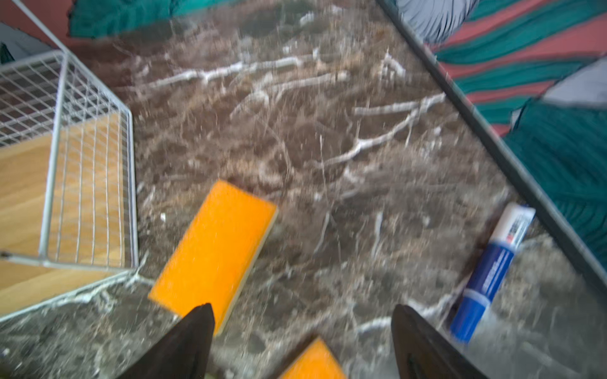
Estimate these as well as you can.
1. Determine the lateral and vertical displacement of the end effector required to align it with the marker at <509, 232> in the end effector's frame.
Move the gripper 19.0 cm right and 2.5 cm down.
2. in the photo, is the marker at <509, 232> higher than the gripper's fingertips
Yes.
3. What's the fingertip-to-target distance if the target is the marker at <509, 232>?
The gap is 21.3 cm.
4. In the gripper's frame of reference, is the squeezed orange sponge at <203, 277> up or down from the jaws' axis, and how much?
The gripper should go 5.7 cm down.
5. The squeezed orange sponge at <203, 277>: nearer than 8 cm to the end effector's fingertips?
No.
